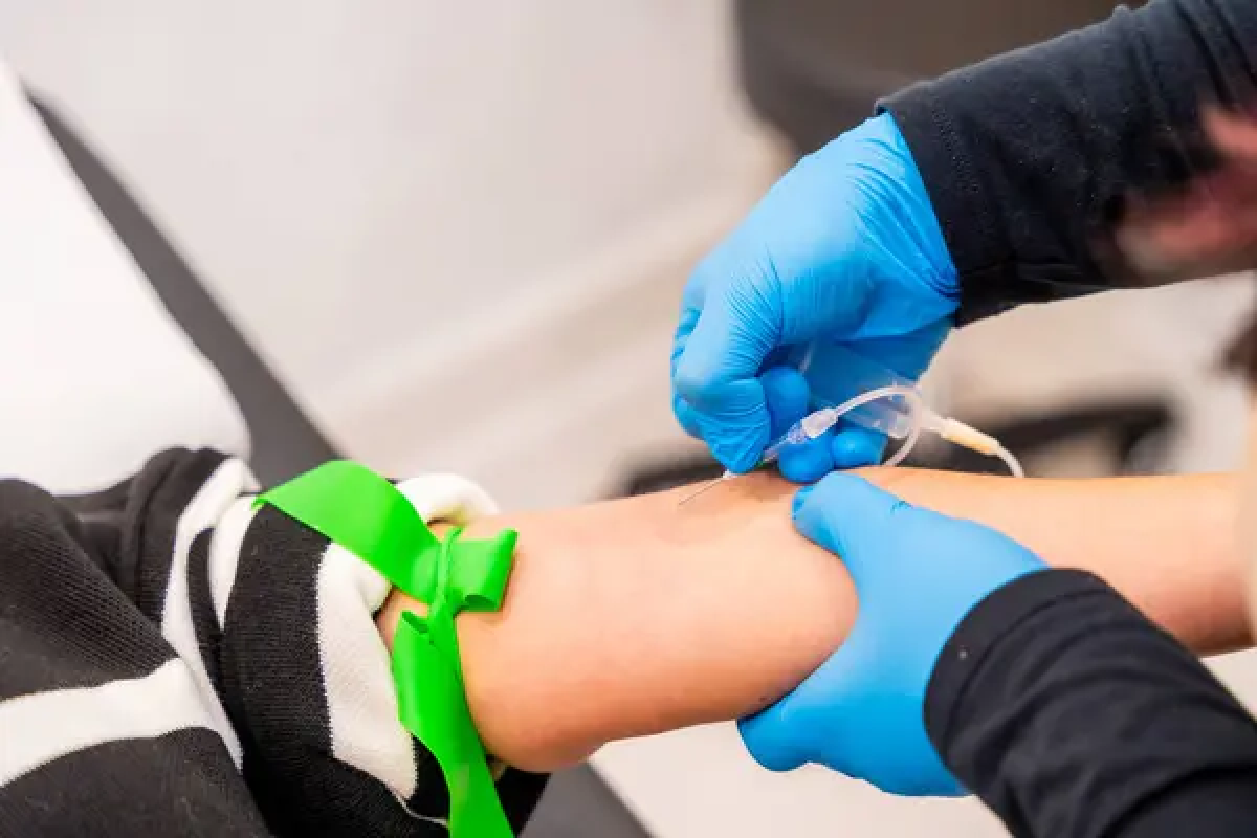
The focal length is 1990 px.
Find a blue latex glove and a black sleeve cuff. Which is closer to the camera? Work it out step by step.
Blue latex glove: at (811, 294), depth ≈ 78.6 cm
Black sleeve cuff: at (991, 633), depth ≈ 64.7 cm
Comparison: 64.7 < 78.6
Closer to the camera: black sleeve cuff
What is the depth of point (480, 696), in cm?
74.8
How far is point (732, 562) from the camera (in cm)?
74.9
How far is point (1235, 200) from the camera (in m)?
0.81
